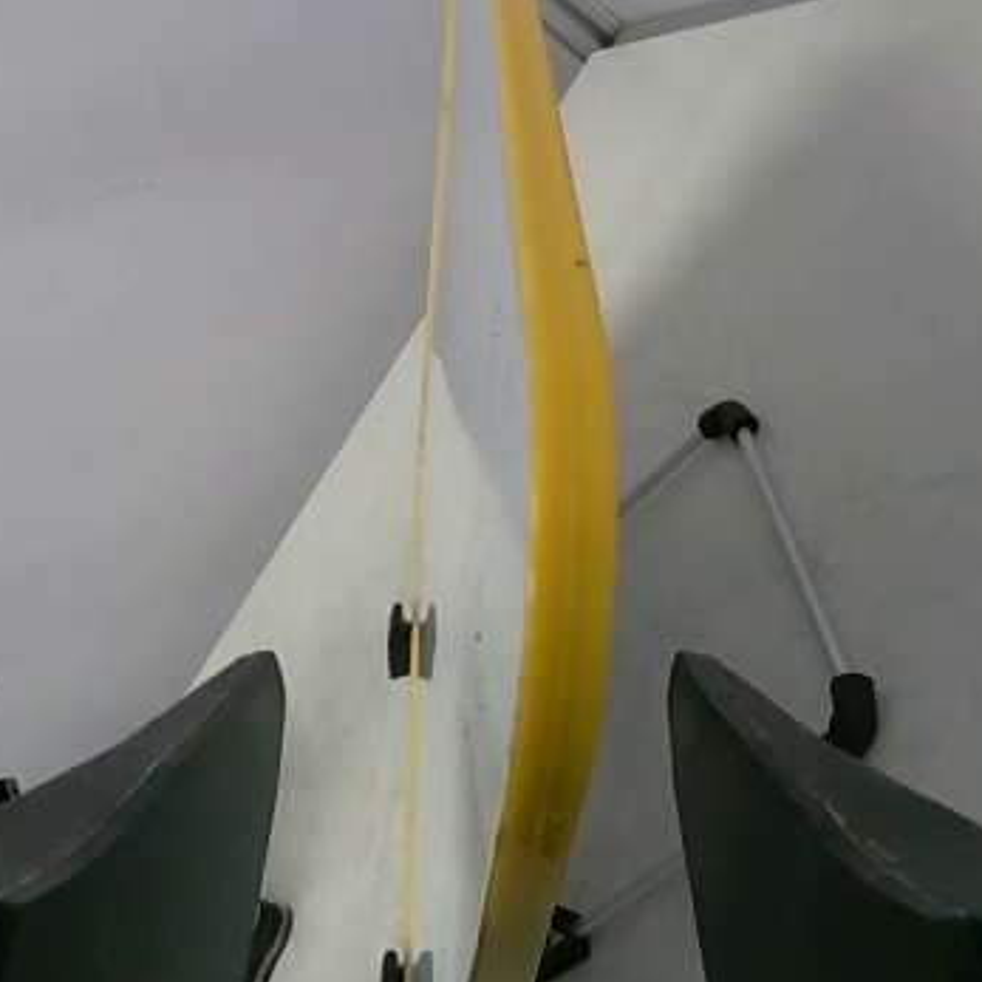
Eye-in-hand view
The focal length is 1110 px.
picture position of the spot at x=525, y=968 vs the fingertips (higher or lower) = lower
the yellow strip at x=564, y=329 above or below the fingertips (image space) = above
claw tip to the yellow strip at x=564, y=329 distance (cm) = 7.0
